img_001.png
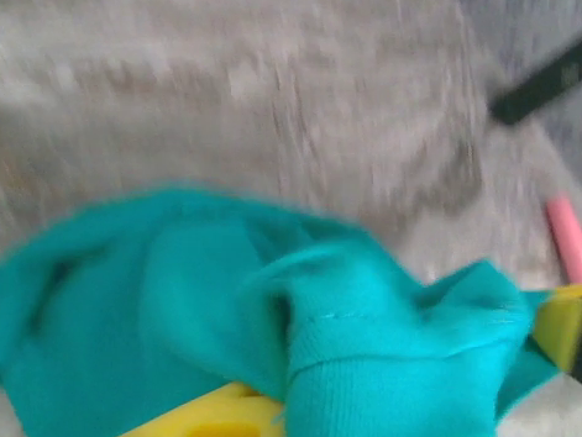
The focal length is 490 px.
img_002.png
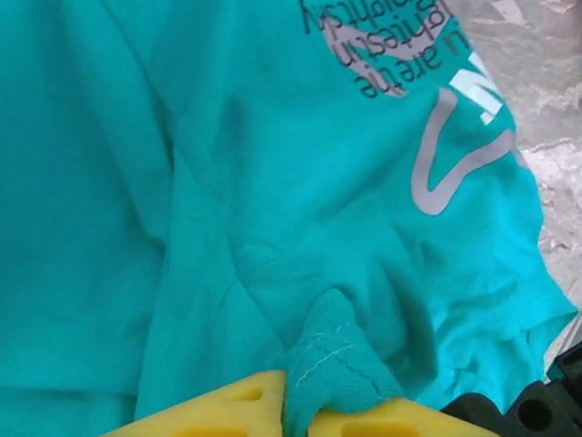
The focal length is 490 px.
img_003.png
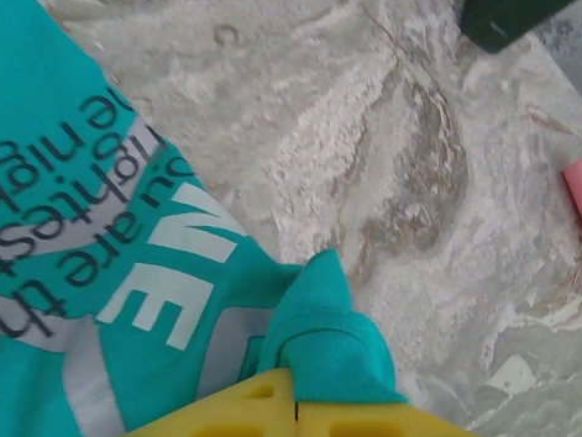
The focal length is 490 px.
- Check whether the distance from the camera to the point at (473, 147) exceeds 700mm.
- No.
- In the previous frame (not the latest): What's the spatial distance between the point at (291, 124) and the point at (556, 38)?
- 284mm.
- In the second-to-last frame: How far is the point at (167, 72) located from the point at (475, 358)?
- 215mm.
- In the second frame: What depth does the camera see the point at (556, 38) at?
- 379mm.
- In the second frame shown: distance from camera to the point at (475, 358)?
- 265mm.
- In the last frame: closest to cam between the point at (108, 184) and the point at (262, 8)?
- The point at (108, 184).
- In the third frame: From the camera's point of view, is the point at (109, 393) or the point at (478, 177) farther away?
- The point at (478, 177).
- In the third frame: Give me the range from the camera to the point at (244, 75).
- 233mm.
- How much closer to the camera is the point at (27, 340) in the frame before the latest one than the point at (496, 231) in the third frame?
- 129mm.
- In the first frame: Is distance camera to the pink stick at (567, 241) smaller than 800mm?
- Yes.
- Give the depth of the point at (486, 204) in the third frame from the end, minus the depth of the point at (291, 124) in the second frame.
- 273mm.
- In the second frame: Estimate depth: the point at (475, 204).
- 264mm.
